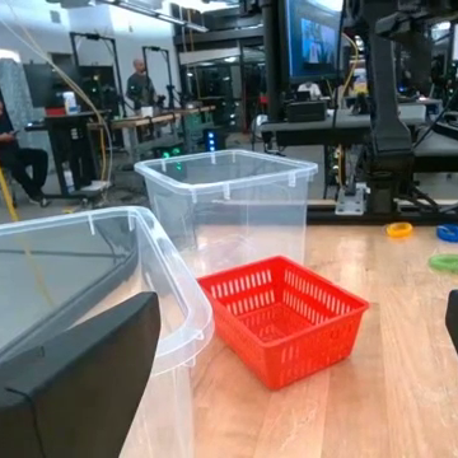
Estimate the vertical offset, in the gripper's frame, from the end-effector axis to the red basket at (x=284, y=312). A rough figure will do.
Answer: Down 179 millimetres.
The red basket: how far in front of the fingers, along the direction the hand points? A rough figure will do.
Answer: Roughly 298 millimetres.
